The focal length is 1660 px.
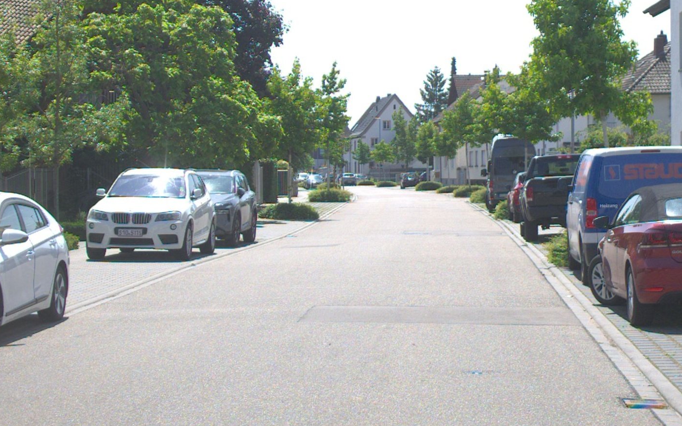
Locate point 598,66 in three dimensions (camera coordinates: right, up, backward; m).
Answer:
(4.25, 2.41, -27.41)

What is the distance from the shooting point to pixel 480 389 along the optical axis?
40.8 feet

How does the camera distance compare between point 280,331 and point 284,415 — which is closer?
point 284,415

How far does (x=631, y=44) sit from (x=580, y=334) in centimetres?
1170

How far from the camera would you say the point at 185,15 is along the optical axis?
52355 millimetres

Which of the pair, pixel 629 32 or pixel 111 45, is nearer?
pixel 629 32

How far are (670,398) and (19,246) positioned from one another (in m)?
6.98

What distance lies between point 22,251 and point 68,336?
1111mm

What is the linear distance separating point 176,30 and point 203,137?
392 centimetres

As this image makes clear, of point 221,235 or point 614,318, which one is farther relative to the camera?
point 221,235

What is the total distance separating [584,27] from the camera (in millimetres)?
27396

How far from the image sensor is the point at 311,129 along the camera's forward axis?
58217mm

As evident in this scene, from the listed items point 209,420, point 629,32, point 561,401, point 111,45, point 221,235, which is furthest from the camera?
point 111,45

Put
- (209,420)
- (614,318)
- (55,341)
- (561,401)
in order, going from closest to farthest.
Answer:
(209,420)
(561,401)
(55,341)
(614,318)

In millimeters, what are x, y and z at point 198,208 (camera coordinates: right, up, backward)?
(-2584, 76, -30343)

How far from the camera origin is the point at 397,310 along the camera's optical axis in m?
18.9

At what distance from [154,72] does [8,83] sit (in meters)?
14.8

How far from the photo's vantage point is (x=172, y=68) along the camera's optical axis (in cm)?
4923

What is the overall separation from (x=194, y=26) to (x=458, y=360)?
3723 cm

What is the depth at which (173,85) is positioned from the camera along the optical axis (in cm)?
5370

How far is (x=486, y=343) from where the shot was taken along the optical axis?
15681mm

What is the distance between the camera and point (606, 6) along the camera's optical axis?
28.0 m

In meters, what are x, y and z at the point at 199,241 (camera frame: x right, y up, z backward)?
(-2.55, -0.51, -30.07)
